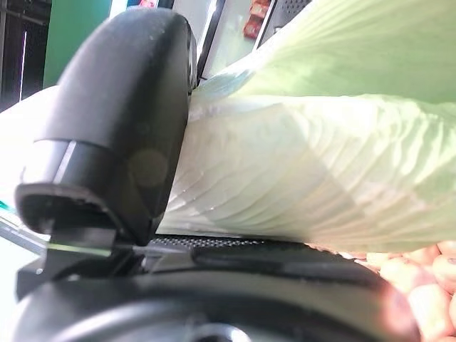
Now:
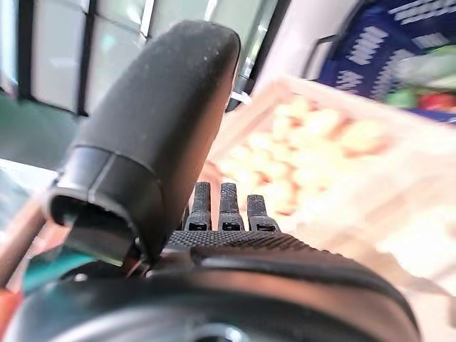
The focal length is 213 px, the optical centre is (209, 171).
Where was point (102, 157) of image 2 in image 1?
moved
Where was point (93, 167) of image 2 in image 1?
moved
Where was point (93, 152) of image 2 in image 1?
moved
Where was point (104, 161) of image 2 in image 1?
moved
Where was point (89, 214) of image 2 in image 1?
on the gripper
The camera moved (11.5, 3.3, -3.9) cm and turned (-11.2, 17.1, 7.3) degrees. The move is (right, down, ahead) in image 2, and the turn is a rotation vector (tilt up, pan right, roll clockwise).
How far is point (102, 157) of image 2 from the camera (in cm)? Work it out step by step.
In image 1: it moved, so can't triangulate
Estimated depth ≈ 5.2 cm
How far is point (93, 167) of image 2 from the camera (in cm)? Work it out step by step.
In image 1: it moved, so can't triangulate
Estimated depth ≈ 5.1 cm
